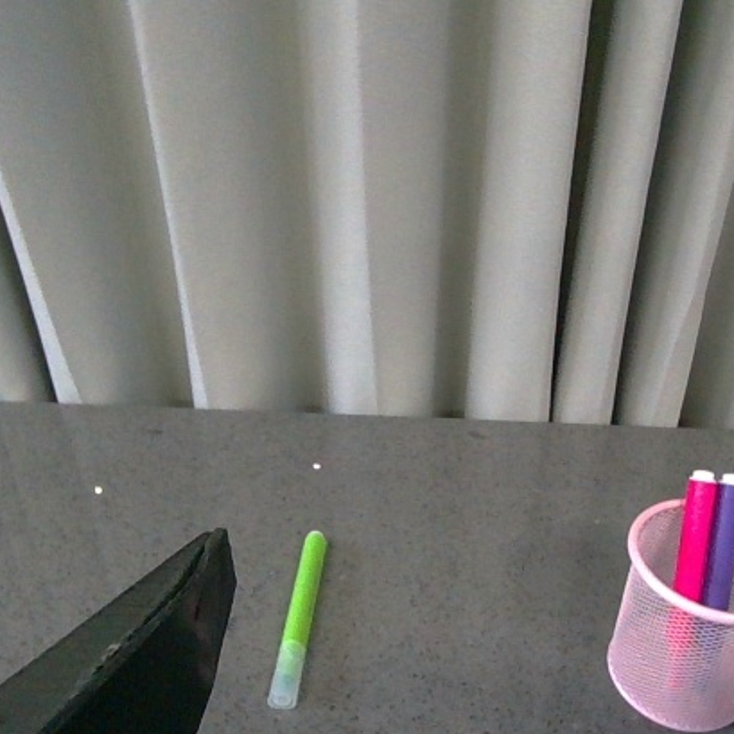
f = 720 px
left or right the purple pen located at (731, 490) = Right
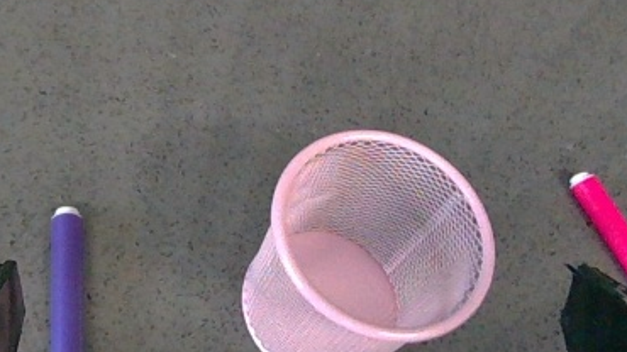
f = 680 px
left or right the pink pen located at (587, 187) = Right
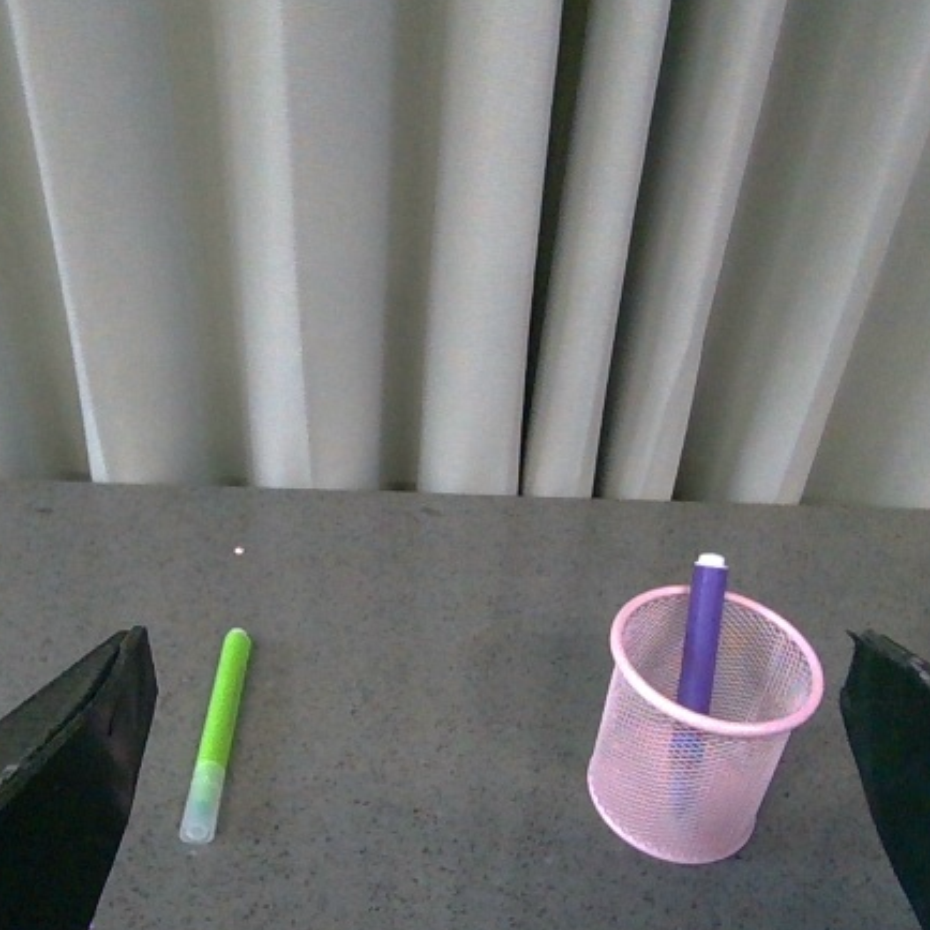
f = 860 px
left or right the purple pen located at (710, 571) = Right
